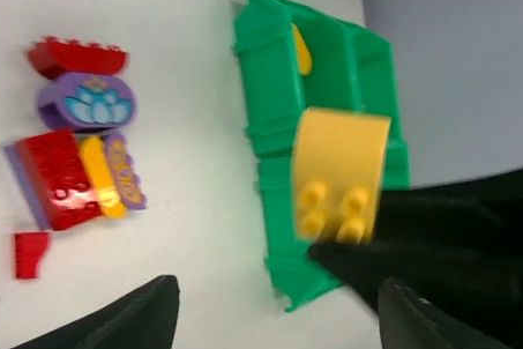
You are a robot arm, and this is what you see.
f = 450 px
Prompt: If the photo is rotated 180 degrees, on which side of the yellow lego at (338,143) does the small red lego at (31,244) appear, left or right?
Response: right

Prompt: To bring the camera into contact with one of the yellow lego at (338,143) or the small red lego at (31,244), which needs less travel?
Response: the yellow lego

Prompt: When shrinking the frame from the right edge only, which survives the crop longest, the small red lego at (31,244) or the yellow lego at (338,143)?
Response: the small red lego

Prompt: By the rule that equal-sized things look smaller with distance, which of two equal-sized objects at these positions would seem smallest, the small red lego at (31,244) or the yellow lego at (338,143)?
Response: the small red lego

